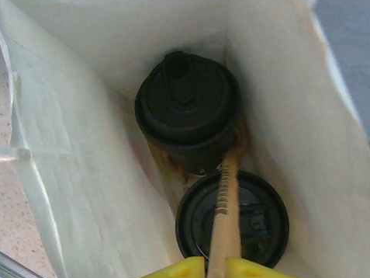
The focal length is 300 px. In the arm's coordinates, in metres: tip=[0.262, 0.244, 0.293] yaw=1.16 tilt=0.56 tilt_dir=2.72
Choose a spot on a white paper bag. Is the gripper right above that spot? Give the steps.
White paper bag: pixel (78, 165)
Spot straight below the gripper: (213, 224)
Gap right in the image: about -0.073 m
Gap up in the image: about 0.039 m
Image right, in the arm's axes = (cos(yaw), sin(yaw)) = (cos(1.16), sin(1.16)) = (0.399, 0.917)
Image up, in the arm's axes = (-sin(yaw), cos(yaw)) = (-0.917, 0.399)
Move = gap right * image right + gap up * image up = -0.073 * (0.399, 0.917) + 0.039 * (-0.917, 0.399) = (-0.065, -0.051) m
Goal = tip + move = (0.262, 0.244) + (-0.065, -0.051) = (0.197, 0.193) m
Distance to move = sqrt((-0.065)^2 + (-0.051)^2) = 0.083 m
Lined up (within 0.02 m)? 0.083 >= 0.02, so no
